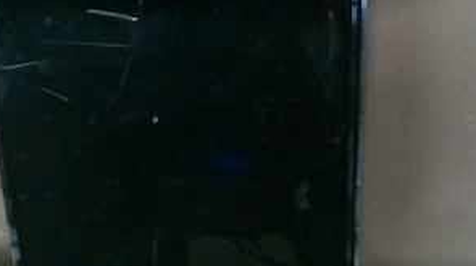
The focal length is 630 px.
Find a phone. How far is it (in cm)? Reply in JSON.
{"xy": [173, 92], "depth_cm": 11.3}
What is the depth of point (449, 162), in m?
0.129
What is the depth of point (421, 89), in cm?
12.3
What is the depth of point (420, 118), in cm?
12.6
